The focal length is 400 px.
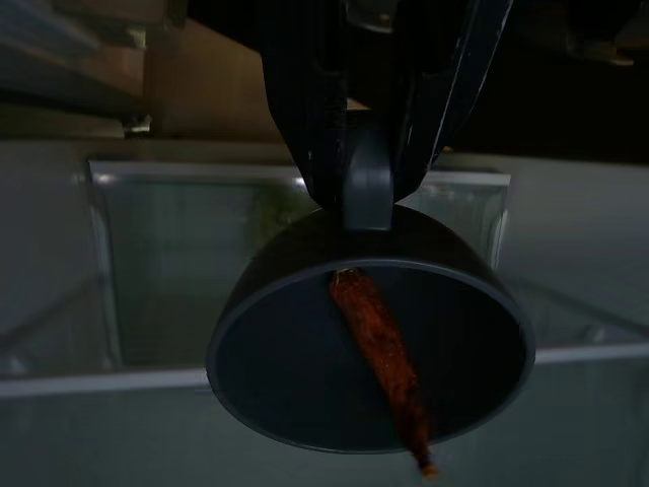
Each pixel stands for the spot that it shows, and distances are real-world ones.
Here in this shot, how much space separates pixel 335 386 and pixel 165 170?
317mm

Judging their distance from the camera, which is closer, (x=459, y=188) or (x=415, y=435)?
(x=415, y=435)

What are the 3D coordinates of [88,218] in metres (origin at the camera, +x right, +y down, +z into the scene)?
(-0.216, -0.033, 0.367)

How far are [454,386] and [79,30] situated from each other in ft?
1.188

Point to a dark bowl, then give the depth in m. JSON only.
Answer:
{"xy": [294, 355], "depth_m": 0.152}

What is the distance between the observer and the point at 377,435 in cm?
14.3

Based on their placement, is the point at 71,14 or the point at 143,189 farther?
the point at 143,189

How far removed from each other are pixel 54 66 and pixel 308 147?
1.132ft

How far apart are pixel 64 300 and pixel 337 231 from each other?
1.002ft

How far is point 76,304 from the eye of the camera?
0.330 meters

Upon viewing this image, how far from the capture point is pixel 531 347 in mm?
97

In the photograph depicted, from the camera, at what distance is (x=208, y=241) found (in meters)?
0.435

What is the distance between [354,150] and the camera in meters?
0.080

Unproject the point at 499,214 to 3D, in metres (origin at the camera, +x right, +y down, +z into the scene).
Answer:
(0.205, -0.047, 0.471)

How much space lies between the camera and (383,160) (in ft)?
0.262

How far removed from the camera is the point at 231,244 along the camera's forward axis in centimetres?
44.1

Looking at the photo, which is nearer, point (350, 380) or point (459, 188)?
point (350, 380)

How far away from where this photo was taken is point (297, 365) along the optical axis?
15.2 cm
